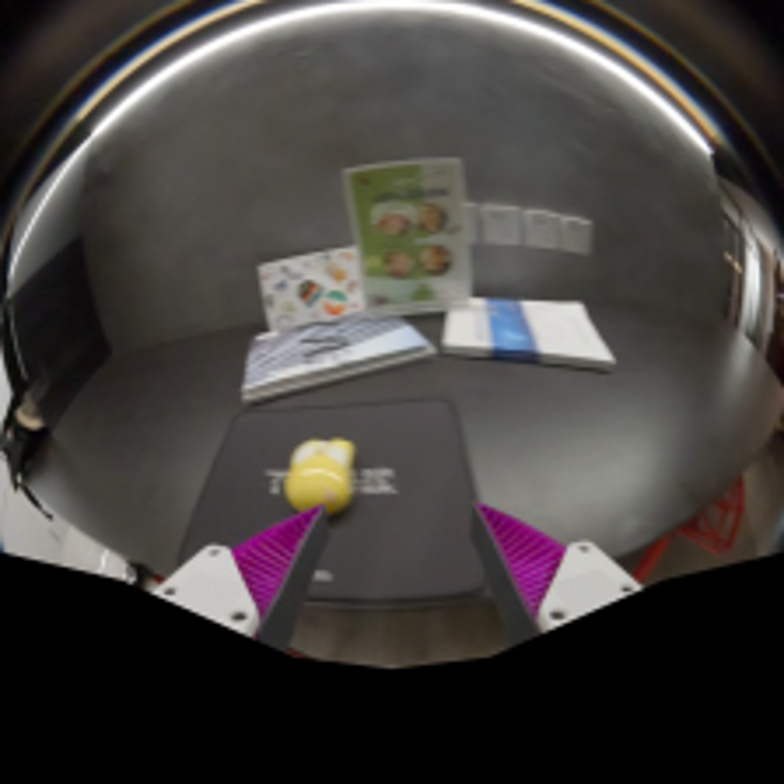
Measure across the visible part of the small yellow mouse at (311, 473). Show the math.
Real span ~ 5.8 cm
Edge pixels: (289, 471), (352, 477)
Apparent span = sqrt((352 - 289)**2 + (477 - 471)**2) = 63 px
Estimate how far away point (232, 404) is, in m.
0.42
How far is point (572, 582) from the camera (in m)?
0.07
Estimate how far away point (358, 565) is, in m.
0.22
